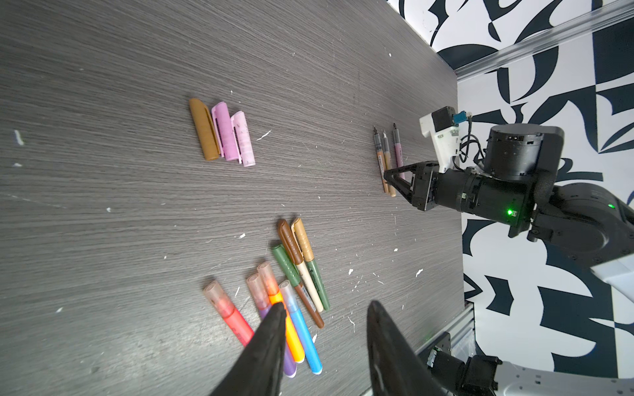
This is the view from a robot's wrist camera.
teleop check: sideways distance from claw to the brown pen cap near column 285, row 231 (inches)? Reply in plain English.
For the brown pen cap near column 285, row 231: 1.9 inches left.
If I want the jaws centered on the lilac cap near column 238, row 121 vertically in the wrist view, how far up or down do I go (inches)? Reply in plain English.
Roughly 1.6 inches up.
The lilac cap near column 238, row 121: left or right of the hand? Reply in plain English.
Left, as far as I can tell.
Is the brown pen cap near column 285, row 231 beyond where the jaws end up after a 11 inches advance along their pointing direction? Reply YES or NO.
NO
In gripper-forward terms, how far away is the lilac cap near column 238, row 121 from the tips (inches)? Reply in plain English.
Roughly 7.6 inches.
